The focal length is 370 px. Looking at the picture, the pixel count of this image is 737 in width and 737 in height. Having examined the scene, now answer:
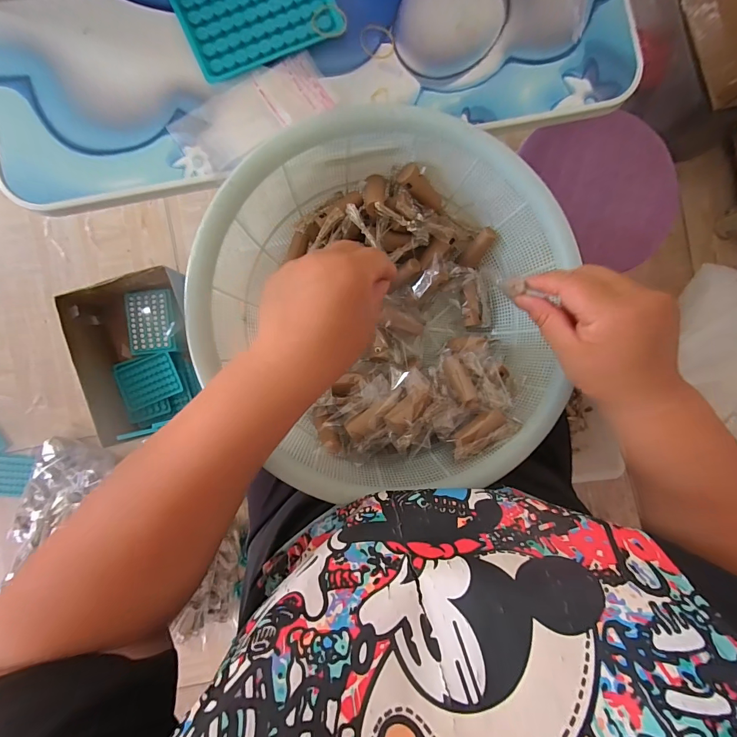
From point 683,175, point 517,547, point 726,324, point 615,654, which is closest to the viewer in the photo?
point 615,654

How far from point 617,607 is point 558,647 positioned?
34mm

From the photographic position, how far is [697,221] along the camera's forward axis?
90.1cm

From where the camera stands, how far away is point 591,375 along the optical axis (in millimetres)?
261

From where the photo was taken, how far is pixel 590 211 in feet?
2.022

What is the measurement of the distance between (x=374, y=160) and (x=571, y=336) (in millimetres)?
236

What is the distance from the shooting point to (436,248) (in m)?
0.377

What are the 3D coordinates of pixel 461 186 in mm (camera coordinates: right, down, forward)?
(93, -182, 367)

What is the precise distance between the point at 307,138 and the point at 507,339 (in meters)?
0.270

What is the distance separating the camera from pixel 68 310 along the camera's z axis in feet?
2.340

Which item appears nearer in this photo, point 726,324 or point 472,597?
point 472,597

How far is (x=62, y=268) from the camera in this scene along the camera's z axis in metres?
0.857

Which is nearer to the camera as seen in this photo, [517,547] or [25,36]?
[517,547]

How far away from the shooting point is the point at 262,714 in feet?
0.526

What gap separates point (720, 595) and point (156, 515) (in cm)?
28.8

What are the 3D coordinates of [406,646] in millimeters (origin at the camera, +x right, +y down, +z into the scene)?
(19, 138, 182)

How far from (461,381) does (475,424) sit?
0.041m

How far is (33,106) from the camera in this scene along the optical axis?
0.329 metres

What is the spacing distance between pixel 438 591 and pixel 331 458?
0.530 feet

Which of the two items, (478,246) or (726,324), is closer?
(478,246)

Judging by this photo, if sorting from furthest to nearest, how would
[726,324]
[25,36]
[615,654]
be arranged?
[726,324] > [25,36] > [615,654]

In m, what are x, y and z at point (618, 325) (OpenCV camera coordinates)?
(0.155, -0.027, 0.229)

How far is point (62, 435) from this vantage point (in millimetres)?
825
